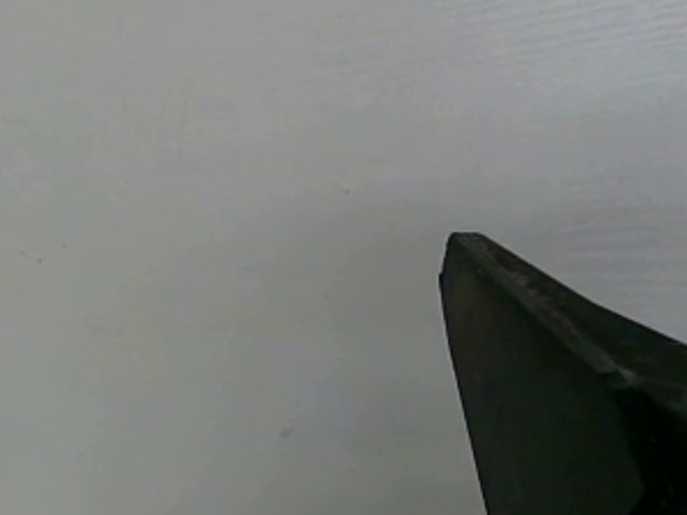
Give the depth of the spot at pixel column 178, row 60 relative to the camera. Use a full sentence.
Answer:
The distance from the camera to the spot at pixel column 178, row 60 is 35.5 centimetres.
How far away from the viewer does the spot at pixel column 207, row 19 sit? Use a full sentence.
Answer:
The depth of the spot at pixel column 207, row 19 is 35.0 centimetres.
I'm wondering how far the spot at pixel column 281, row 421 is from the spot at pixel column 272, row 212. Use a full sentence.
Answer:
Measured in 3D, the distance from the spot at pixel column 272, row 212 to the spot at pixel column 281, row 421 is 8.2 centimetres.
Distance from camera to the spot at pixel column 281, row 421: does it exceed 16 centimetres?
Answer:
Yes.
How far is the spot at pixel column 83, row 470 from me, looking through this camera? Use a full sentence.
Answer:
The camera is separated from the spot at pixel column 83, row 470 by 39.0 centimetres.
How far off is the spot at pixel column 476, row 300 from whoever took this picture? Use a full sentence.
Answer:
The camera sees the spot at pixel column 476, row 300 at a depth of 13.4 centimetres.
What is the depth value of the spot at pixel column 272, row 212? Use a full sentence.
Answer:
The distance between the lens and the spot at pixel column 272, row 212 is 35.2 centimetres.
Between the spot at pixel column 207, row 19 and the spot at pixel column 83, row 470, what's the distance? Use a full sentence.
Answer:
Measured in 3D, the distance from the spot at pixel column 207, row 19 to the spot at pixel column 83, row 470 is 19.9 centimetres.
